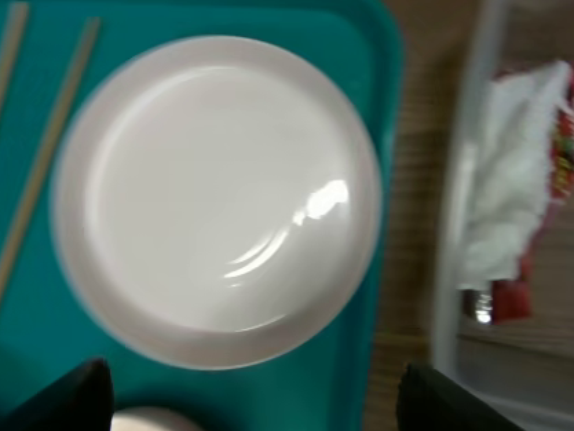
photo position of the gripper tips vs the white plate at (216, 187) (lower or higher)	lower
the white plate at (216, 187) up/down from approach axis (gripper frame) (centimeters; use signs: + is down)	2.1
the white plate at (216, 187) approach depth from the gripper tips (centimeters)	17.3
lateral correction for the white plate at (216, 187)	left
